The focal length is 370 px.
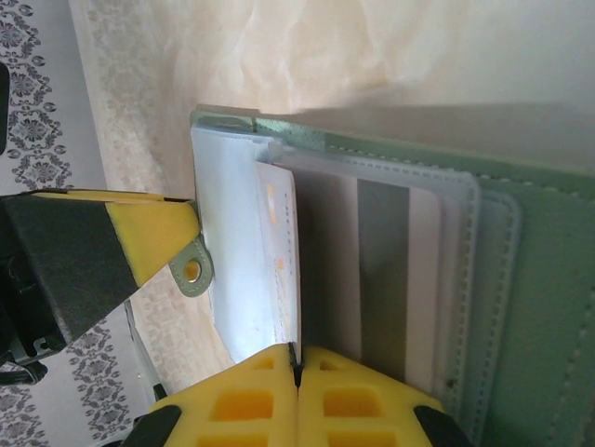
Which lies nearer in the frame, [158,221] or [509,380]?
[509,380]

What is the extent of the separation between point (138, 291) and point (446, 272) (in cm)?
45.5

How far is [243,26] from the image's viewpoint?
11.7 cm

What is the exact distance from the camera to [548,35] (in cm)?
5.1

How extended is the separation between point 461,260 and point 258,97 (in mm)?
81

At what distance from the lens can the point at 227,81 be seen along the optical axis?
13.4 centimetres

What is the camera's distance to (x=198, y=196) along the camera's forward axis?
0.171 metres

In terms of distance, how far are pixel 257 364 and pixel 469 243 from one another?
0.050 meters

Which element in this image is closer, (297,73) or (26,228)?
(297,73)

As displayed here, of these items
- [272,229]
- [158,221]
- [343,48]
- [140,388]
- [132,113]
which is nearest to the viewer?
[343,48]

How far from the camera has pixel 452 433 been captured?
56 millimetres

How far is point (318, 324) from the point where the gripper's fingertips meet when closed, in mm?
17

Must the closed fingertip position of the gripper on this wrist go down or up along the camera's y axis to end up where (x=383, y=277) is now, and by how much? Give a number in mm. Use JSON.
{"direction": "up", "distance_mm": 24}

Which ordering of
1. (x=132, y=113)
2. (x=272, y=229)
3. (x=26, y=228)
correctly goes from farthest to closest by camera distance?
1. (x=132, y=113)
2. (x=26, y=228)
3. (x=272, y=229)

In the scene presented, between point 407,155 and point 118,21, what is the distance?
258mm

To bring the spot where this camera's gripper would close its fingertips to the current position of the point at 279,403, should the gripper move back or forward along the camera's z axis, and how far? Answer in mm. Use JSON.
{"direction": "back", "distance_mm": 28}

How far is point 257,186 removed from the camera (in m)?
0.117

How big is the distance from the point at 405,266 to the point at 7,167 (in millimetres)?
607

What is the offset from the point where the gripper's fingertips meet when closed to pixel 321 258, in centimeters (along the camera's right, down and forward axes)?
(0.6, -2.7, 0.8)

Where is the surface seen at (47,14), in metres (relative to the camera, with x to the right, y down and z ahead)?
(-0.333, -0.284, 0.483)

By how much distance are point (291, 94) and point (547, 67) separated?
6.5 centimetres

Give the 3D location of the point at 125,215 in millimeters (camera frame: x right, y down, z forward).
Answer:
(-67, -5, 142)

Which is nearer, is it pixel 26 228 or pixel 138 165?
pixel 26 228

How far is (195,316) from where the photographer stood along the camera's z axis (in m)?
0.249

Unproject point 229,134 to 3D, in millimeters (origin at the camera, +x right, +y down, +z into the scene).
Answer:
(-25, -33, 131)

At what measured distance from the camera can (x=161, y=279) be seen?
32.2 centimetres

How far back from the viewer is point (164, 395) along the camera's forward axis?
46.2cm
